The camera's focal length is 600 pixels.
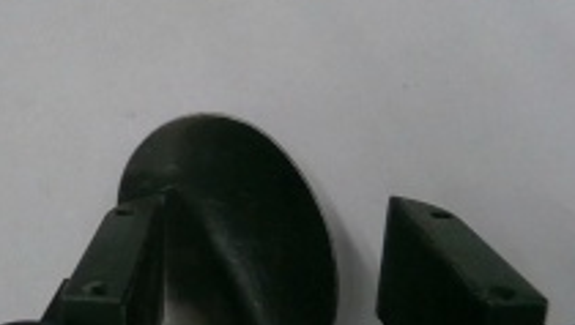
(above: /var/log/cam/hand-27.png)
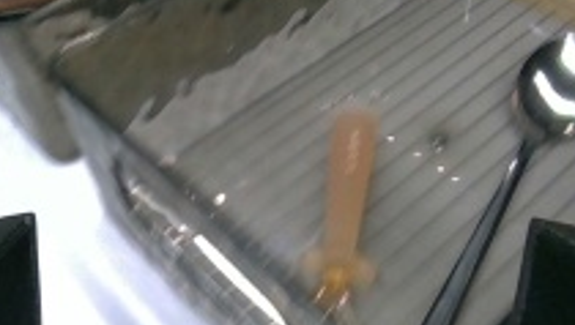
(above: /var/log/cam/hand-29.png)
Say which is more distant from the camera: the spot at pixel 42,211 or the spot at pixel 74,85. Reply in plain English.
The spot at pixel 42,211, by depth.
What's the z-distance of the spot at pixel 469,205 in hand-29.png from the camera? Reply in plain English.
It's about 24.6 centimetres away.
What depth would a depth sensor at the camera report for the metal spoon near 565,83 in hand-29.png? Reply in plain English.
It's roughly 26.3 centimetres from the lens.
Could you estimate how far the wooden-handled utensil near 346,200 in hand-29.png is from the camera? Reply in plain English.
23.1 centimetres or so.
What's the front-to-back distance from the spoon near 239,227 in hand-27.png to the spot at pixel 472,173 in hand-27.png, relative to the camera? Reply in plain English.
2.9 centimetres farther.
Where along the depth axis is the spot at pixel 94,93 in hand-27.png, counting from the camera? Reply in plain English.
Estimated at 13.6 centimetres.
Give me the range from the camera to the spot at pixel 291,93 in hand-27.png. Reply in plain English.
Maybe 13.5 centimetres.
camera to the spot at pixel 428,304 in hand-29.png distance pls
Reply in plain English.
Close to 21.7 centimetres.
